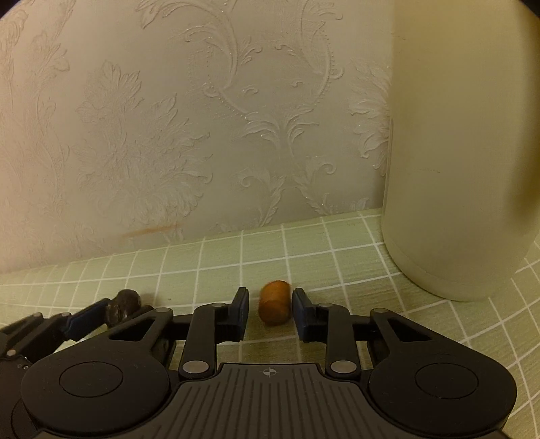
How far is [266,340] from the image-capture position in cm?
14.2

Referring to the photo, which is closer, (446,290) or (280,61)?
(446,290)

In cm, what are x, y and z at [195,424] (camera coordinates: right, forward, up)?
(-1.5, 3.8, -3.8)

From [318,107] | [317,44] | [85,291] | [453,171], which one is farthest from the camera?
[85,291]

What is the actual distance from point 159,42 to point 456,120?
0.20m

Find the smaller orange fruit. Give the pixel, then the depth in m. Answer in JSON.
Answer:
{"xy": [274, 306], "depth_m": 0.141}

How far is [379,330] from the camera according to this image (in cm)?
7.3

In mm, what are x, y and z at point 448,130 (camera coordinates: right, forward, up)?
(78, 84, 44)

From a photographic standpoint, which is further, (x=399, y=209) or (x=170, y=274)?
(x=170, y=274)

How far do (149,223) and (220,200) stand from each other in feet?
0.27

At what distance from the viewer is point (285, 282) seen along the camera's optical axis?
0.521 feet

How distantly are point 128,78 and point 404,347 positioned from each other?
0.24 m

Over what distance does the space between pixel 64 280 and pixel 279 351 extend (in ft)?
0.86

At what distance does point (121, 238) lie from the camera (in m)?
0.25

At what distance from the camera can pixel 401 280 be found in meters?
0.15

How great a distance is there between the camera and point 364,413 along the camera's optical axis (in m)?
0.04

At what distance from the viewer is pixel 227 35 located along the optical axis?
0.14 m

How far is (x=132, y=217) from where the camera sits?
9.29 inches
